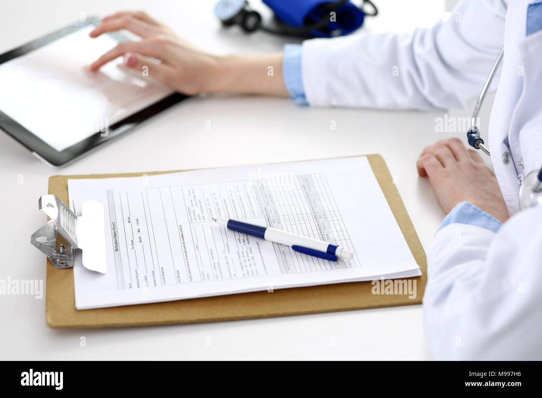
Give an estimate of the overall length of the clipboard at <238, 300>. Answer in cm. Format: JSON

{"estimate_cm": 30.5}

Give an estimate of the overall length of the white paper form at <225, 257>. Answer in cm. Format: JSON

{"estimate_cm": 28.0}

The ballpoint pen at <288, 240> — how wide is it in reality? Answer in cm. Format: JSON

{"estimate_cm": 1.1}

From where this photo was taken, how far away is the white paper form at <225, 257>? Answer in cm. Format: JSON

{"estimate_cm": 68.2}

